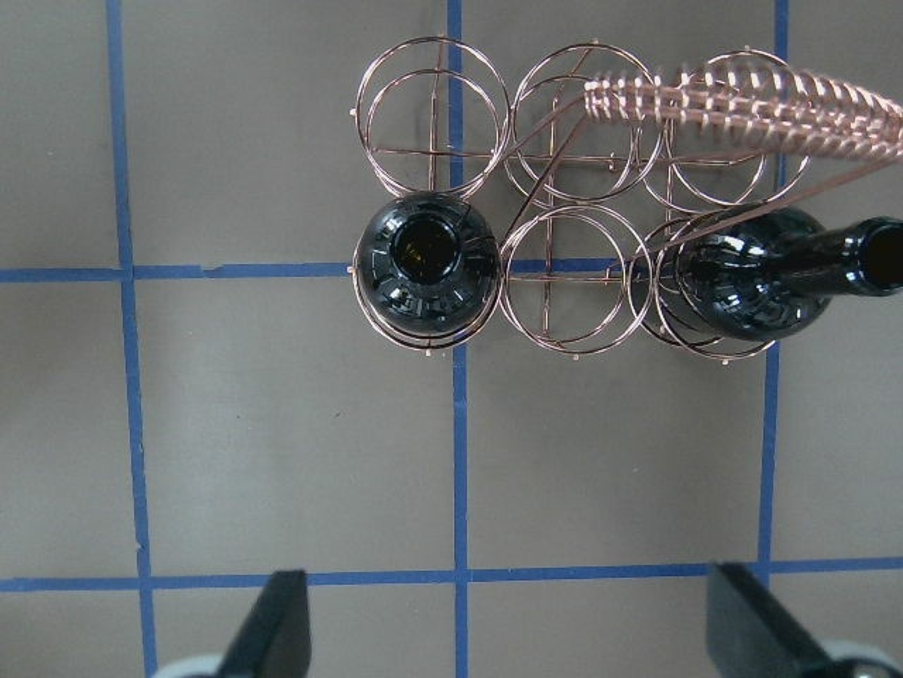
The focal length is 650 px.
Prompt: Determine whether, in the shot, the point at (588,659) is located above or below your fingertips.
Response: below

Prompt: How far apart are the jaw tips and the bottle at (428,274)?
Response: 4.3 inches

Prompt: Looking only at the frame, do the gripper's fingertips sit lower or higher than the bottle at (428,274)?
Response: lower

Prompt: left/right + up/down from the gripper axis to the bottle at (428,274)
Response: 0.9 inches to the left; 2.9 inches up

